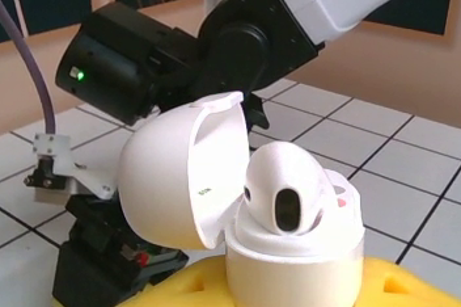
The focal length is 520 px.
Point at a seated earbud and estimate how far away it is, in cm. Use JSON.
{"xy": [284, 201], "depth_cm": 7.1}
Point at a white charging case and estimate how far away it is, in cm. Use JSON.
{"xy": [294, 291], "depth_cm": 7.0}
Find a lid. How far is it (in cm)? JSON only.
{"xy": [187, 183], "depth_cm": 7.1}
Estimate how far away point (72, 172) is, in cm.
37.7
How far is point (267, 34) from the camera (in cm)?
30.4
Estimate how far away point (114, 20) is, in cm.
33.1
